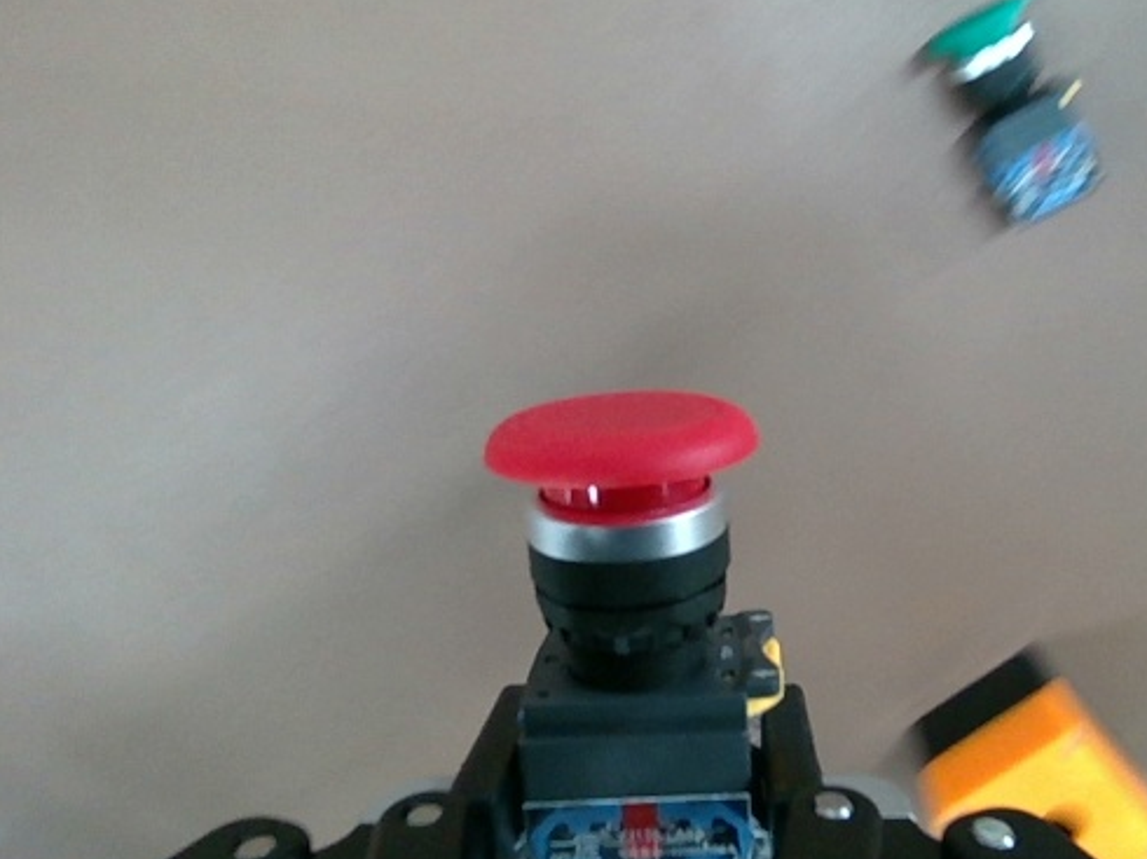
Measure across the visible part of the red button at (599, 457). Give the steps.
Real span ≈ 3.6 cm
Endpoints: (485, 457), (745, 457)
Apparent span = 745 − 485 = 260 px
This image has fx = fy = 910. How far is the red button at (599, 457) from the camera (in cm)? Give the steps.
Distance from the camera = focal length × real span / apparent span = 910 × 3.6 / 260 = 12.6 cm
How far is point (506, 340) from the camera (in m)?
0.393
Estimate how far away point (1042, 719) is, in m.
0.386
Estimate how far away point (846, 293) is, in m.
0.382
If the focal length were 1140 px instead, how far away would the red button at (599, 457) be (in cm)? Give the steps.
Distance from the camera = focal length × real span / apparent span = 1140 × 3.6 / 260 = 15.8 cm
